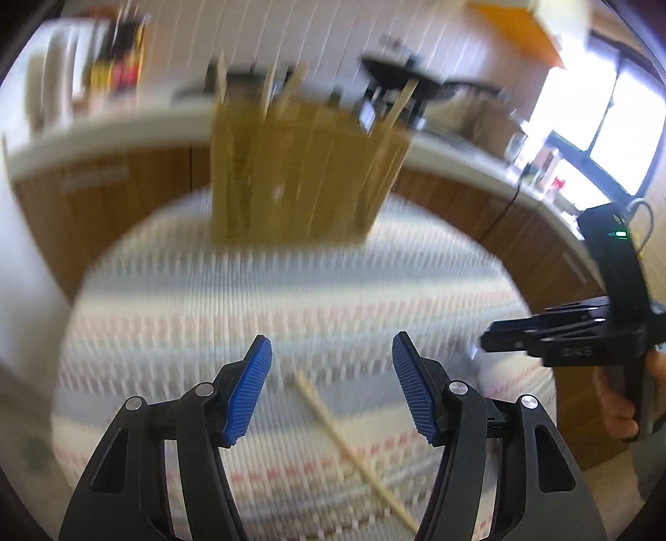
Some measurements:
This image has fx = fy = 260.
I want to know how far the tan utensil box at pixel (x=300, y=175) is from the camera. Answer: 20.7 cm
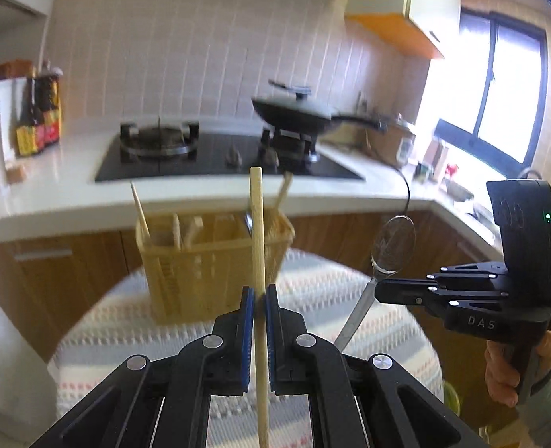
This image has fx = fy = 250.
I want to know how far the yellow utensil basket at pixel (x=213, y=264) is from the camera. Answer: 26.7 cm
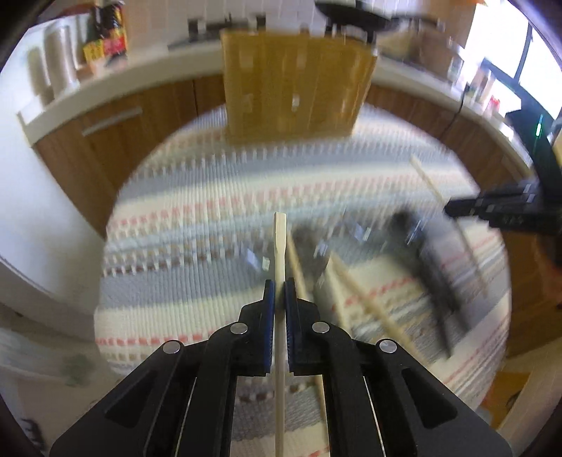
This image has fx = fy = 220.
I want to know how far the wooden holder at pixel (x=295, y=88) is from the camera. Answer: 20.1 cm
